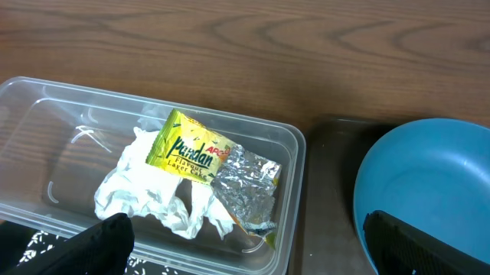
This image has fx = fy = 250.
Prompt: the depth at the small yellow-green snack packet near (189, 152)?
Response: Estimated at 9.5 in.

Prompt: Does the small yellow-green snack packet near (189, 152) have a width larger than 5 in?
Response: no

